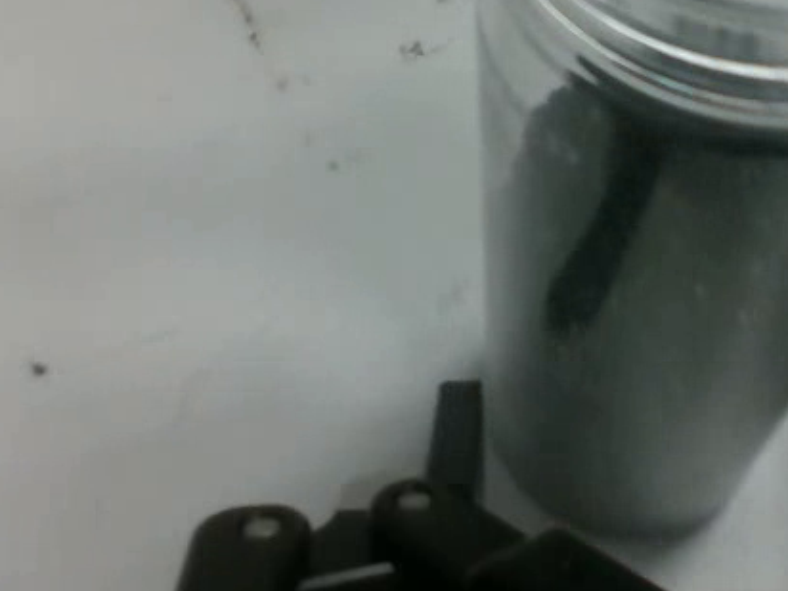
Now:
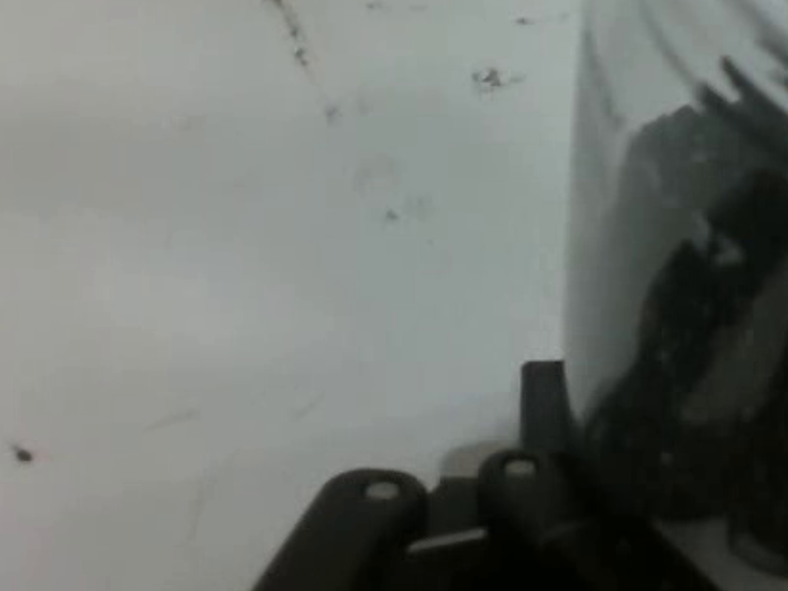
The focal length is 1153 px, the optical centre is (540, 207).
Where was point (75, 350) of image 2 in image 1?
[76, 286]
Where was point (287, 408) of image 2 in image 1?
[253, 323]
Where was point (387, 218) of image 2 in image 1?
[331, 169]
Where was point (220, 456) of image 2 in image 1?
[199, 363]
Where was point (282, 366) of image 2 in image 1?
[247, 290]
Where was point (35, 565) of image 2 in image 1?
[52, 453]
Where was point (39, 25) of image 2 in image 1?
[32, 24]
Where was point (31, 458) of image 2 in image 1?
[44, 371]
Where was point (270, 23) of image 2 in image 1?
[227, 13]
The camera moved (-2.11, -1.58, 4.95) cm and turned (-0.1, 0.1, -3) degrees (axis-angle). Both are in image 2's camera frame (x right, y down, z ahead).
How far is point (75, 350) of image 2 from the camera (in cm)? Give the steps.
Same point in image 1: (76, 286)
Lens distortion: small
With the camera's turn undone = (76, 286) rotated by (0.1, -0.1, 3) degrees = (70, 260)
Parallax in y = 260 - 350 = -90 px
Pixels from centre = 260 - 207 = 53 px
Depth = (focal length * move down - pixels from centre * move ahead) / parallax = (1153 * (-1.58) - 53 * 4.95) / (-90) = (-1821.74 - 262.35) / (-90) = -2084.09 / (-90) = 23.2 cm
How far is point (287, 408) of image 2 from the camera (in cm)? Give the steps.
Same point in image 1: (253, 323)
Lens distortion: small
With the camera's turn undone = (253, 323) rotated by (0.1, -0.1, 3) degrees = (245, 306)
Parallax in y = 306 - 408 = -102 px
Pixels from centre = 306 - 207 = 99 px
Depth = (focal length * move down - pixels from centre * move ahead) / parallax = (1153 * (-1.58) - 99 * 4.95) / (-102) = (-1821.74 - 490.05) / (-102) = -2311.79 / (-102) = 22.7 cm
